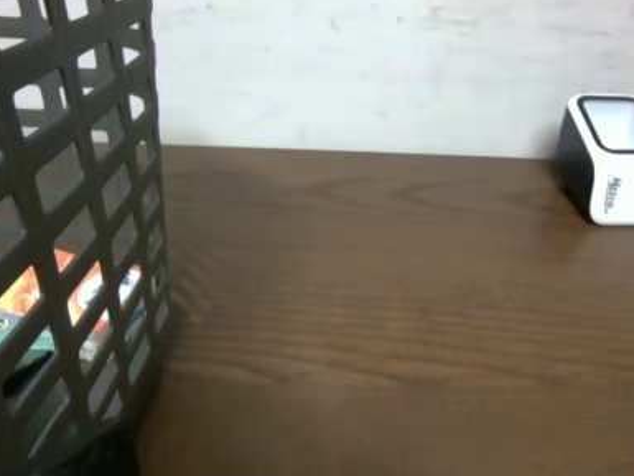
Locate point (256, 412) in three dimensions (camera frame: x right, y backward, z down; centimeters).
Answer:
(-3.3, -29.6, 9.6)

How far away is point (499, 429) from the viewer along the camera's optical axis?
278 millimetres

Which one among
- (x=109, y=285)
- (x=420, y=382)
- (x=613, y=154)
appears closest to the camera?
(x=109, y=285)

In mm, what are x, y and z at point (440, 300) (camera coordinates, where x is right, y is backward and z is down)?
(88, -373, 45)

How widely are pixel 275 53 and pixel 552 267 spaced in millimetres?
341

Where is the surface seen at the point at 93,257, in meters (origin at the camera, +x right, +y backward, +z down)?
(-0.082, -0.210, 0.008)

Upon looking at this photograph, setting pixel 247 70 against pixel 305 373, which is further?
pixel 247 70

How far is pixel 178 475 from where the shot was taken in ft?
0.872

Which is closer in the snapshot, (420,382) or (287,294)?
(420,382)

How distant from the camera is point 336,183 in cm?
52.8

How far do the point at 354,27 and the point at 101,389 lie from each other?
418 millimetres

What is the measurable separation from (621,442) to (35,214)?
29.0 centimetres

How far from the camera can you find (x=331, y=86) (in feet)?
1.842

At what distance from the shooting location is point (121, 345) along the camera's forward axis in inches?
9.65

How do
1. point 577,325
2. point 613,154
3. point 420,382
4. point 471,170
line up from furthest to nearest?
point 471,170 > point 613,154 > point 577,325 > point 420,382

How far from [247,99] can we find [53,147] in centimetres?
41.9

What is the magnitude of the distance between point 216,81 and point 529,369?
1.392 ft

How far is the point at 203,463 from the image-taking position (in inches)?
10.64

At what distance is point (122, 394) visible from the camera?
0.849 ft

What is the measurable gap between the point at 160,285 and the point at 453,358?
0.581ft

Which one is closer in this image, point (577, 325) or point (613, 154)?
point (577, 325)

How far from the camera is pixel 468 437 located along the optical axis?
0.900ft

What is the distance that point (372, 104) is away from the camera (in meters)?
0.565
